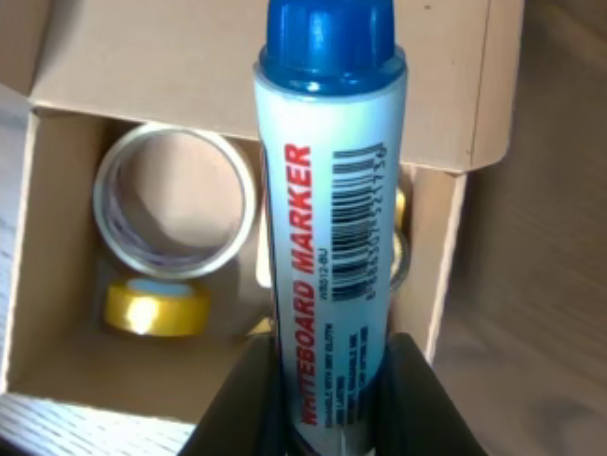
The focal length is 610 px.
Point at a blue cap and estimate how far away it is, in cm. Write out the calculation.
Position in the image: (333, 53)
Edge pixels: (268, 33), (393, 33)
Span in pixels = 393 - 268 = 125 px
Actual span ≈ 1.2 cm
Depth = focal length · actual span / span in pixels = 610 · 1.2 / 125 = 5.9 cm
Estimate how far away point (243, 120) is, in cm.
26.1
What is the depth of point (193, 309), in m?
0.328
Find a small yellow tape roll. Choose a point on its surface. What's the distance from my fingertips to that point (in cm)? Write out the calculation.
Where the fingertips would meet: at (323, 382), depth ≈ 9.5 cm
Small yellow tape roll: at (154, 309), depth ≈ 32.1 cm
Ahead = object depth - fingertip depth = 32.1 - 9.5 = 22.6 cm
Right of the fingertips ≈ -9.0 cm
Down from the fingertips ≈ 4.5 cm
Total distance = √(ahead² + right² + down²) = √(22.6² + (-9.0)² + 4.5²) = 24.7 cm
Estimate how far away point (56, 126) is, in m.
0.280
